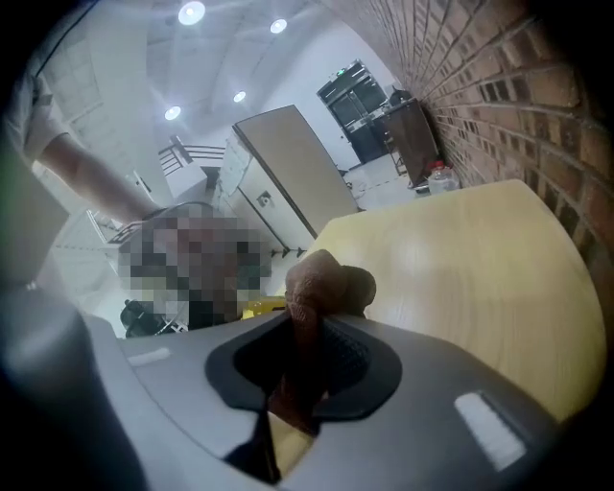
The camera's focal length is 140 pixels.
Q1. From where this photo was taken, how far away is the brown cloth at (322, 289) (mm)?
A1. 102

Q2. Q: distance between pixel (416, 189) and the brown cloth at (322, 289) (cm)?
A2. 200.6

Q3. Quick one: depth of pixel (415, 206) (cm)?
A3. 31.8

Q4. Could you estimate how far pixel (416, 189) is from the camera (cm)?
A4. 146.0

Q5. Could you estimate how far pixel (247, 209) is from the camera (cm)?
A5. 239.3

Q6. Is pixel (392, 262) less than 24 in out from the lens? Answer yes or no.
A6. Yes.

